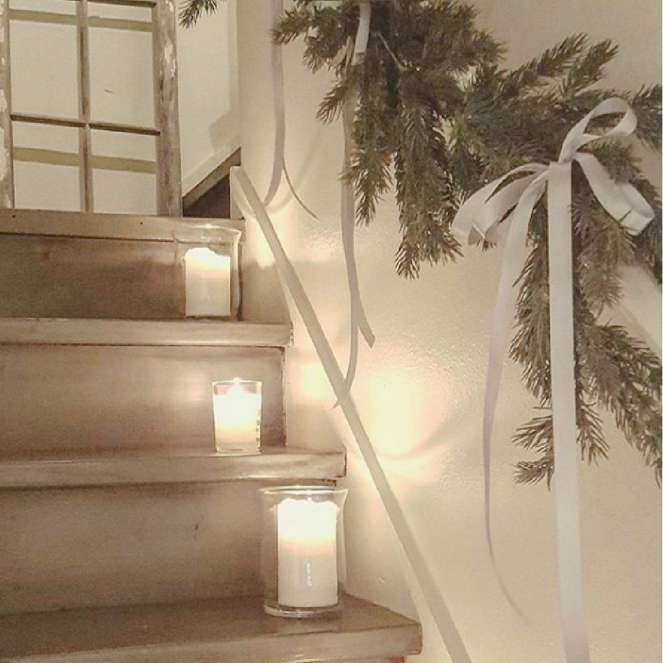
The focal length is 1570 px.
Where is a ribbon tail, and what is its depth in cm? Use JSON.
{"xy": [502, 340], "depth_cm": 156.6}
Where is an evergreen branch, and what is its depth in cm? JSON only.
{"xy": [543, 68], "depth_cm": 157.0}
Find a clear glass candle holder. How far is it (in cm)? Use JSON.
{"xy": [302, 549], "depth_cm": 208.9}
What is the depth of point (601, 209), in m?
1.494
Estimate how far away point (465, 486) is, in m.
1.945
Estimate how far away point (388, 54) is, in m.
1.715
